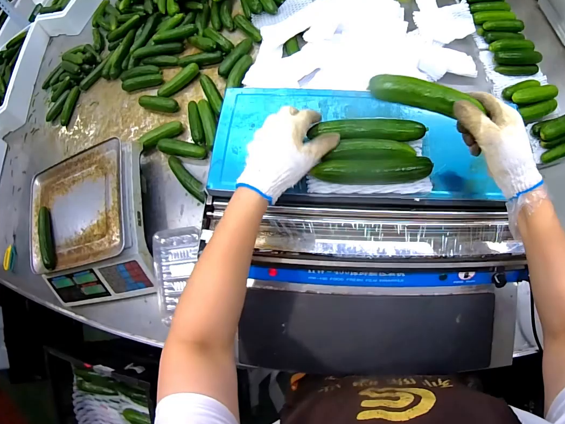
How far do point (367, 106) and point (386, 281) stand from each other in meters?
0.26

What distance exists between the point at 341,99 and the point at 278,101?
97 millimetres

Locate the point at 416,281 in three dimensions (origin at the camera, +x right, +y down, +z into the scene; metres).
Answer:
(0.188, 0.105, 0.443)

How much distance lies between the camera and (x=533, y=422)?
0.19 meters

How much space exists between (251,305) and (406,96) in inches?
14.38

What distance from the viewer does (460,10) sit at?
598 millimetres

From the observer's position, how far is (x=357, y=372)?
1.477 feet

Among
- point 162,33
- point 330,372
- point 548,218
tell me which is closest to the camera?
point 548,218

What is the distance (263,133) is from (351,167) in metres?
0.12

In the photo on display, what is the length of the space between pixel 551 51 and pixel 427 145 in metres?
0.66

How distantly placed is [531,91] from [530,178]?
41.0 centimetres

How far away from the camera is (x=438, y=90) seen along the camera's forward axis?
1.027 feet

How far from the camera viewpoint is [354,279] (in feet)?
1.53

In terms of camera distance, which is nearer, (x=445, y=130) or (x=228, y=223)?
(x=228, y=223)

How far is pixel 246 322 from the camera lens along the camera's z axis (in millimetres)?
489

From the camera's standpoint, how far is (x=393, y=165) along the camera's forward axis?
0.39 meters

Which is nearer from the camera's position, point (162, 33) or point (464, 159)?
point (464, 159)

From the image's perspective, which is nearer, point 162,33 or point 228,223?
point 228,223

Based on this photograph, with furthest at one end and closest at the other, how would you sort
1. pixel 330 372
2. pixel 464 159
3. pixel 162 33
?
pixel 162 33 → pixel 330 372 → pixel 464 159

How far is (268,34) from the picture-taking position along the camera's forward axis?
2.280ft

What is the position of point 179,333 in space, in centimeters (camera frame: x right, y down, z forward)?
(-11.3, 12.7, 32.2)

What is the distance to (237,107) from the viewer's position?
50.3 centimetres

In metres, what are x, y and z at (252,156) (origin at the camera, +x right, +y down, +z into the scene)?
(-0.036, -0.063, 0.382)
